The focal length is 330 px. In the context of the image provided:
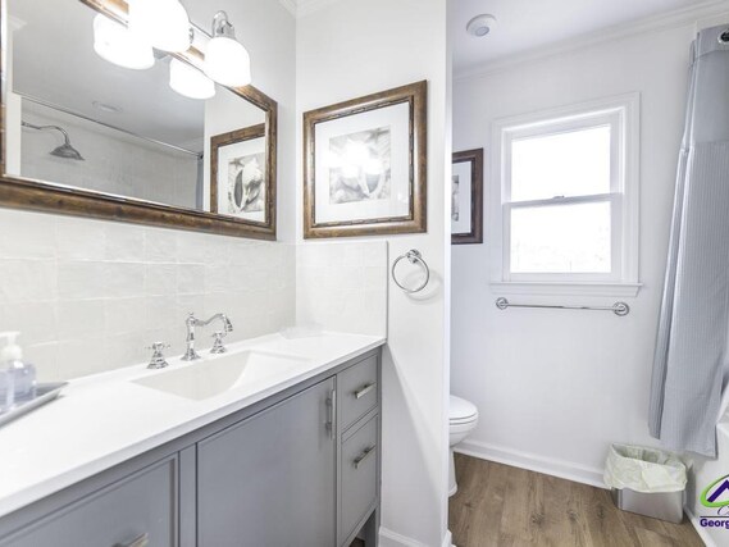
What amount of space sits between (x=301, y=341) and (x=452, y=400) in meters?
1.03

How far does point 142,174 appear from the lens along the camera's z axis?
1087 millimetres

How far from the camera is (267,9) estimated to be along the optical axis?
61.1 inches

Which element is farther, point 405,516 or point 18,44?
point 405,516

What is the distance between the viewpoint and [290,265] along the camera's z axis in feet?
5.51

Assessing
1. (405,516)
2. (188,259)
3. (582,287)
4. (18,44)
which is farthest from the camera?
(582,287)

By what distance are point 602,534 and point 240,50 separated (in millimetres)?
2598

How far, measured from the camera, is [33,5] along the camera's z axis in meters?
0.86

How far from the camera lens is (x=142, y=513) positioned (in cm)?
61

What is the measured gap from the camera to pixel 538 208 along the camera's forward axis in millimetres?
2102

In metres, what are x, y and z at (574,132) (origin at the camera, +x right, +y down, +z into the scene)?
(1.30, -0.87, 2.01)

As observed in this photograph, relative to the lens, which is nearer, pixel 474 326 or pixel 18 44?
pixel 18 44

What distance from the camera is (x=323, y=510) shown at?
110 cm

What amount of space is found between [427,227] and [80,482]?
49.1 inches

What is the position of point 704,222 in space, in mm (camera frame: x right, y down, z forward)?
(1578, -238, 1510)

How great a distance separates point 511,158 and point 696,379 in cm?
152

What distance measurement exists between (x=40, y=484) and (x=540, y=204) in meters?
2.38

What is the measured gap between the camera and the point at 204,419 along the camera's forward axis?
0.70m

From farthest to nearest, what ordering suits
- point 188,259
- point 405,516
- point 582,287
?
1. point 582,287
2. point 405,516
3. point 188,259

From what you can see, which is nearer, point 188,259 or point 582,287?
point 188,259

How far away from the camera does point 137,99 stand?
108 centimetres

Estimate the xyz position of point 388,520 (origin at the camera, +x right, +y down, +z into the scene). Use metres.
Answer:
(0.11, 1.11, 1.47)

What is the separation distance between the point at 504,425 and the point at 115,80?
256cm
